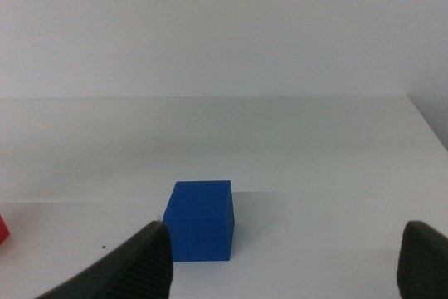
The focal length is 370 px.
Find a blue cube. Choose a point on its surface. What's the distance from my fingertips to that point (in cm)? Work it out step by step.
Where the fingertips would meet: at (283, 252), depth ~ 11.9 cm
Blue cube: at (197, 218), depth ~ 28.9 cm
Forward = object depth - fingertip depth = 28.9 - 11.9 = 17.0 cm
Right of the fingertips ~ -5.5 cm
Down from the fingertips ~ 2.0 cm
Straight-line distance = sqrt(forward**2 + right**2 + down**2) = sqrt(17.0**2 + (-5.5)**2 + 2.0**2) = 18.0 cm
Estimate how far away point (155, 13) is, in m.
0.564
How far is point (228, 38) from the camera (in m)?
0.580
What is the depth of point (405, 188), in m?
0.397
